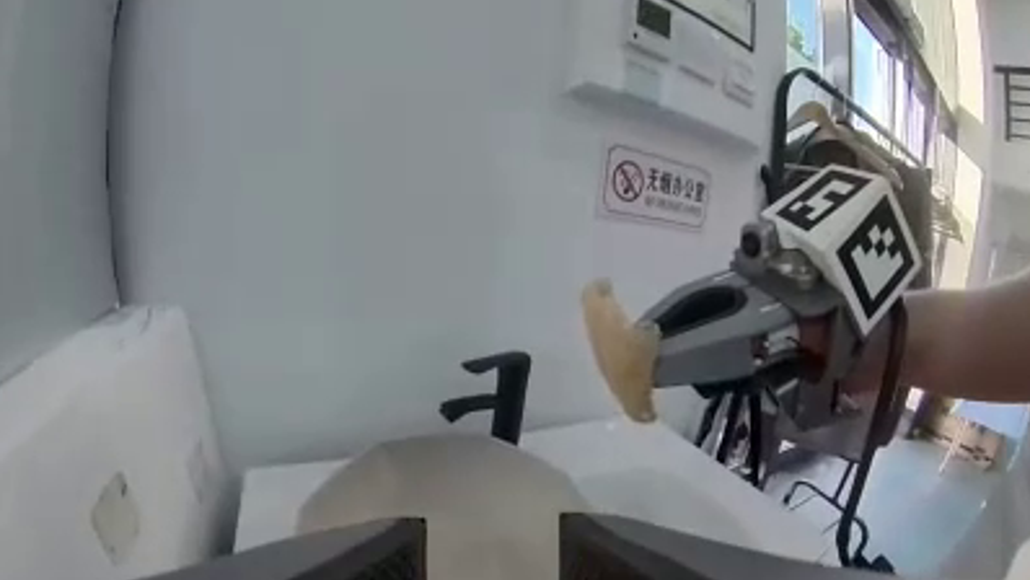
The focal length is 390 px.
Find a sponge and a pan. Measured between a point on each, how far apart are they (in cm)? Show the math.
Sponge: pixel (622, 350), depth ≈ 21.4 cm
Pan: pixel (438, 482), depth ≈ 45.9 cm
Gap in the image plane ≈ 22.8 cm
Depth gap = 45.9 - 21.4 = 24.5 cm
Total distance = √(gap in the image plane² + depth gap²) = √(22.8² + 24.5²) = 33.5 cm
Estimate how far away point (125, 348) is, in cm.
28.4
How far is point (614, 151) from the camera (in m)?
0.583
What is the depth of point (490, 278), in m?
0.566
